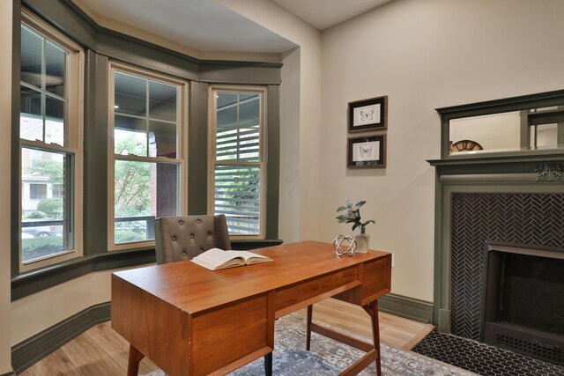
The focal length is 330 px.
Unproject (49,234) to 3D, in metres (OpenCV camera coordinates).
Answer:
(-1.73, 0.35, 2.46)

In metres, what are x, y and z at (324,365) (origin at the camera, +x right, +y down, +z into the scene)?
(0.28, 1.17, 2.17)

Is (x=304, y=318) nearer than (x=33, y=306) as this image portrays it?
No

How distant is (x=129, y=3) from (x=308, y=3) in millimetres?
1612

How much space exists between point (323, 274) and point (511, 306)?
76.9 inches

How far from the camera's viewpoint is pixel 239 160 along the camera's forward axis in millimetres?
3654

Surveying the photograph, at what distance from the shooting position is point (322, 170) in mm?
3703

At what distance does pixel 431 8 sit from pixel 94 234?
138 inches

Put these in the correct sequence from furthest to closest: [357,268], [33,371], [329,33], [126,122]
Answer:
[329,33], [126,122], [33,371], [357,268]

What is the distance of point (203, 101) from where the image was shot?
350 centimetres

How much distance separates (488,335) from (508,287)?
0.40m

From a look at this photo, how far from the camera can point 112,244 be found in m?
2.92

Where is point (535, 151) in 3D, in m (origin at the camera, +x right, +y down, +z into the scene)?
(1.81, -0.26, 2.36)

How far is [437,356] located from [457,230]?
1007 millimetres

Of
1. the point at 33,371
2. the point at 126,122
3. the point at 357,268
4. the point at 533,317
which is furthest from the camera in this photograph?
the point at 126,122

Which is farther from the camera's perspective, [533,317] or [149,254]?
[149,254]

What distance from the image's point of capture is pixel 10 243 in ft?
6.03

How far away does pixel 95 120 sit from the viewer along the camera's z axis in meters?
2.77

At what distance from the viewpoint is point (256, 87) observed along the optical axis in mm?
3660

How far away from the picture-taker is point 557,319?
2.37 m

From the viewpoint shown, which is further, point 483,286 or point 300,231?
point 300,231

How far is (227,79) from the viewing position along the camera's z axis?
140 inches

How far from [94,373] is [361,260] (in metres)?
1.79
